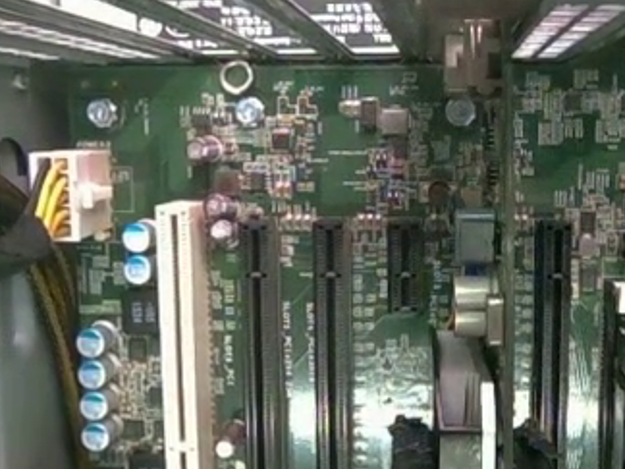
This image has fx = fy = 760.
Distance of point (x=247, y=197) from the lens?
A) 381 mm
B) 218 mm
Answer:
B
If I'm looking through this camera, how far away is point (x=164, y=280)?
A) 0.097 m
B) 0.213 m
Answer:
B
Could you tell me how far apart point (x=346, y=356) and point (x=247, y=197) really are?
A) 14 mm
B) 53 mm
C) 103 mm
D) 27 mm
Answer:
B
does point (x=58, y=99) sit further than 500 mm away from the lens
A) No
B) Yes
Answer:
A
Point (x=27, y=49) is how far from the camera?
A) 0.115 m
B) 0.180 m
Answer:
B
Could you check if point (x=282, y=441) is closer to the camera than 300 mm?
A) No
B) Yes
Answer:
B
